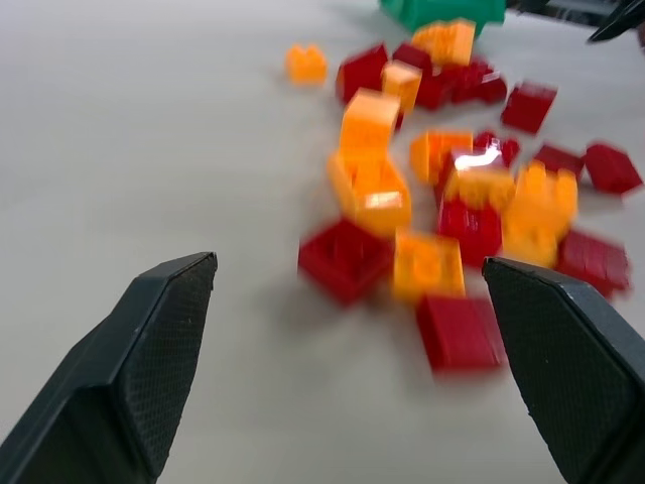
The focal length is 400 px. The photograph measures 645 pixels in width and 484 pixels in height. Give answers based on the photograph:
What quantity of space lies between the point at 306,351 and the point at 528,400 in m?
0.097

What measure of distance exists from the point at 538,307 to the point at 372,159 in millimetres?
171

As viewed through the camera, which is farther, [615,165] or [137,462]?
[615,165]

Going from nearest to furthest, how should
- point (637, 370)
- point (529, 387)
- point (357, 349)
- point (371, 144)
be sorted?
point (637, 370)
point (529, 387)
point (357, 349)
point (371, 144)

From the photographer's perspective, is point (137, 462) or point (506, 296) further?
point (506, 296)

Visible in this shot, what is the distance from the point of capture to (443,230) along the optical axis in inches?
7.90

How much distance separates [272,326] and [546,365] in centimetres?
11.6

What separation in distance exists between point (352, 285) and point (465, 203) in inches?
3.53

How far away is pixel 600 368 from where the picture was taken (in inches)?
2.44

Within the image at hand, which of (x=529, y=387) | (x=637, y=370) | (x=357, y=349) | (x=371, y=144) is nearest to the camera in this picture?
(x=637, y=370)

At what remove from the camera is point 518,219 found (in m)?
0.216

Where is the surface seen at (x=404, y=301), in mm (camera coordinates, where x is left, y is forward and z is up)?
(-38, 183, -27)

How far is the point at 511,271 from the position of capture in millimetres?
92

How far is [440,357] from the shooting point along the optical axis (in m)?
0.151

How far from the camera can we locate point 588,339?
6.5cm

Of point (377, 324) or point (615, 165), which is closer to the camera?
point (377, 324)

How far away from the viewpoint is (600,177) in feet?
0.900

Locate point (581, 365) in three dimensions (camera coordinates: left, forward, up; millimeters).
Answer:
(-44, 66, -21)

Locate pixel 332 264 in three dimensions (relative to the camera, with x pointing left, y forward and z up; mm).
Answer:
(-4, 175, -9)

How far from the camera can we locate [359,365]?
6.40 inches

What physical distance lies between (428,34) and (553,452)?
41.7 centimetres

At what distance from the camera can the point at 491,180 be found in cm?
21.4

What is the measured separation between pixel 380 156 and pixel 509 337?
0.168 meters
